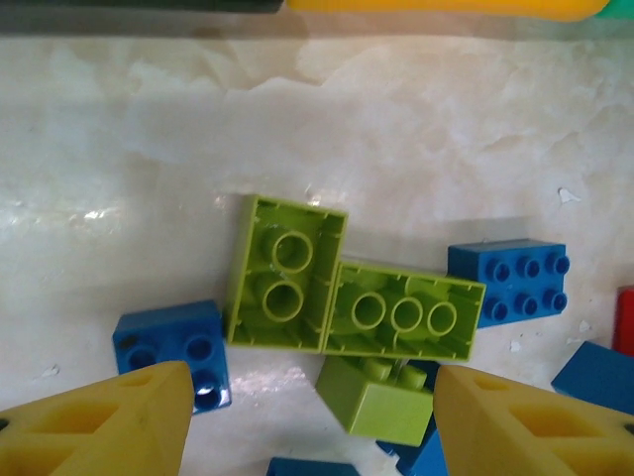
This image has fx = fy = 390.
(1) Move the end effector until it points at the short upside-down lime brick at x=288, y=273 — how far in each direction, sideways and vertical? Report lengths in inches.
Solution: Left 0.3 in, up 0.2 in
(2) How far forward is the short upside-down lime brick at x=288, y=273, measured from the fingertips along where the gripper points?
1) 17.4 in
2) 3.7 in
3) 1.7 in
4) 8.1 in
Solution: 3
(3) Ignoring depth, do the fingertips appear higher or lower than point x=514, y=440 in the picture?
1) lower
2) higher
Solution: 2
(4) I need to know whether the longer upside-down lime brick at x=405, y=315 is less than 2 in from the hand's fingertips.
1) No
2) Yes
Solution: 1
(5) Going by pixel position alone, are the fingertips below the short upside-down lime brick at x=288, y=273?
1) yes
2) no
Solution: 1
